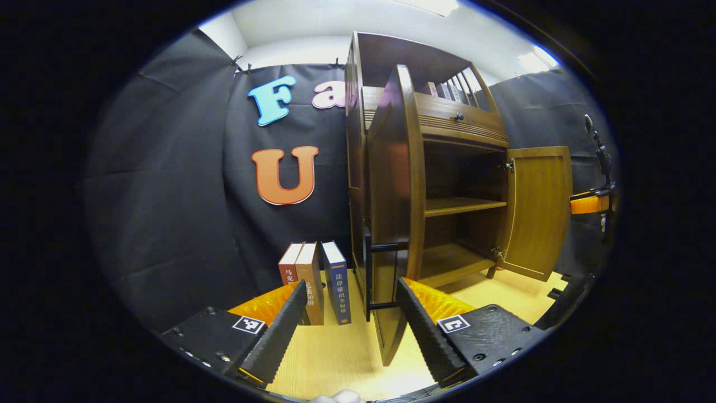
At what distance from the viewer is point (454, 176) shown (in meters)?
0.76

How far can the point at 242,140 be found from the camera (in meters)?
0.67

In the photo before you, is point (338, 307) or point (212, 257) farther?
point (212, 257)

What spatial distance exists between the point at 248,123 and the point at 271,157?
245 millimetres

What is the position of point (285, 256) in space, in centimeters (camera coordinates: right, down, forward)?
(-16.9, 14.5, 39.2)

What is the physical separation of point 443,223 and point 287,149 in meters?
0.84

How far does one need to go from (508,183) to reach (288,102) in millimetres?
1025

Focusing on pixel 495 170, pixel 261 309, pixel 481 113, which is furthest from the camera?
pixel 495 170

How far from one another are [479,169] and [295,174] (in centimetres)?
80.3

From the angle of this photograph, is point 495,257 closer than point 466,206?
No

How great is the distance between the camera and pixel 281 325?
0.248 ft

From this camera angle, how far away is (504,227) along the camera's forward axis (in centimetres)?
47.8

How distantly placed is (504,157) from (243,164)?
3.519 ft

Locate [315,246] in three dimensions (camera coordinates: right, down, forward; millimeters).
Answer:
(-109, 135, 478)

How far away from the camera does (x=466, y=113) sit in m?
0.39

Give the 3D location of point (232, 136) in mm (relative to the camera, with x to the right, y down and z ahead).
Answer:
(-581, -366, 651)

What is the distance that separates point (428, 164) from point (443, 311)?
0.76 meters

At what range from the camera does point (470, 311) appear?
67 millimetres

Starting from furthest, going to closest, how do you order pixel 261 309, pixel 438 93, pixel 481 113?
pixel 438 93 → pixel 481 113 → pixel 261 309

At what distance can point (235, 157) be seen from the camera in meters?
0.67

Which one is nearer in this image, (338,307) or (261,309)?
(261,309)

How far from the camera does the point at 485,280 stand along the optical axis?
0.54 metres

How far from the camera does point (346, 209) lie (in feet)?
2.72
